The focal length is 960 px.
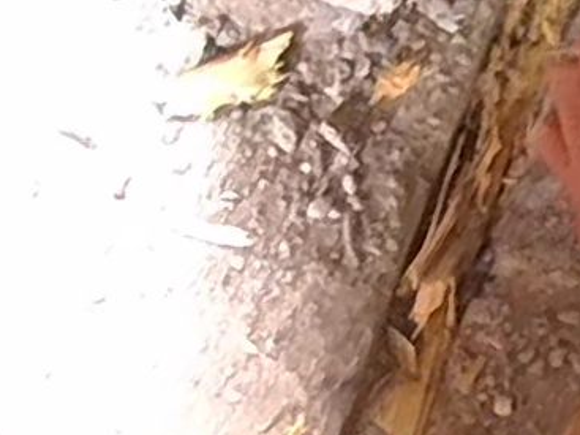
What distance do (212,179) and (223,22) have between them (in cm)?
7.9

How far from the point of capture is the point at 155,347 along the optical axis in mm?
461

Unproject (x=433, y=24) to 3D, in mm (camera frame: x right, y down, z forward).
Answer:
(74, -99, 490)

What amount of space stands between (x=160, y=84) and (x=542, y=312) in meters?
0.222

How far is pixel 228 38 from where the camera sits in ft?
1.575

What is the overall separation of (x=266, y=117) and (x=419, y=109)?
0.077 meters

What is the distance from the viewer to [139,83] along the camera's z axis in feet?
1.600

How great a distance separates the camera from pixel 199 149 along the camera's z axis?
1.580ft

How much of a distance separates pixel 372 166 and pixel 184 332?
0.123 metres

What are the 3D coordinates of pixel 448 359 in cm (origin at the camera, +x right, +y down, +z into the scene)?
(7.8, 7.0, 48.1)

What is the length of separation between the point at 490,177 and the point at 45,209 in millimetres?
228

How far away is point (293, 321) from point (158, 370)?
6.8 cm

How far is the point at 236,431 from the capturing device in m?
0.452

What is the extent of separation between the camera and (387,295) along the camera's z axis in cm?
46.8

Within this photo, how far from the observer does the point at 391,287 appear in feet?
1.542

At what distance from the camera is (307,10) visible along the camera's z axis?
1.533ft

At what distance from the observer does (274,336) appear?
46.0cm

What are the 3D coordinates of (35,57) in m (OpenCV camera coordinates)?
(-0.134, -0.084, 0.497)
